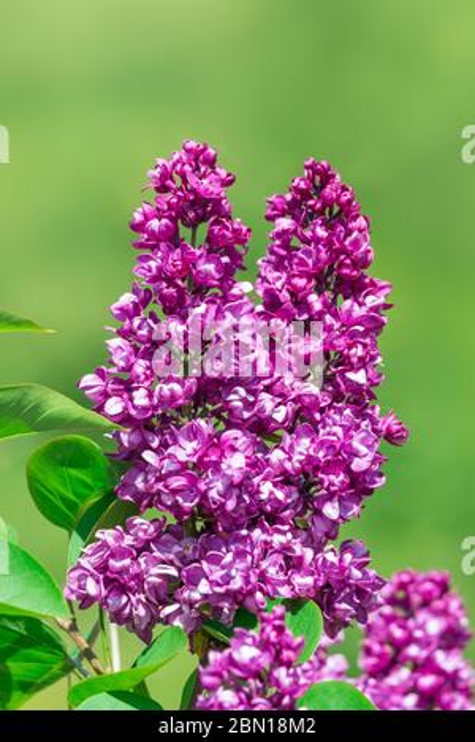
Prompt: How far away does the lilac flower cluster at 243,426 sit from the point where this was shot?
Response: Around 82.8 centimetres

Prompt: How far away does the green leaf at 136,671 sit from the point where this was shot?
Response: Around 80.1 centimetres

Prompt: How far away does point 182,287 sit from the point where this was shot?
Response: Around 85.0 centimetres

